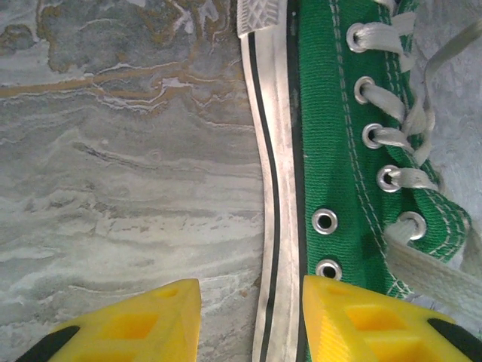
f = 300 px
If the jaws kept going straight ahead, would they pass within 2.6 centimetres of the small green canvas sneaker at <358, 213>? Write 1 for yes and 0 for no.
0
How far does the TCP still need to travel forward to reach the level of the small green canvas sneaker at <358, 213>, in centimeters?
2.1 centimetres
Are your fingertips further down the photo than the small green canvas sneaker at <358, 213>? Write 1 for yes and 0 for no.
1
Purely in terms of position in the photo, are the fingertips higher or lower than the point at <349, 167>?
lower
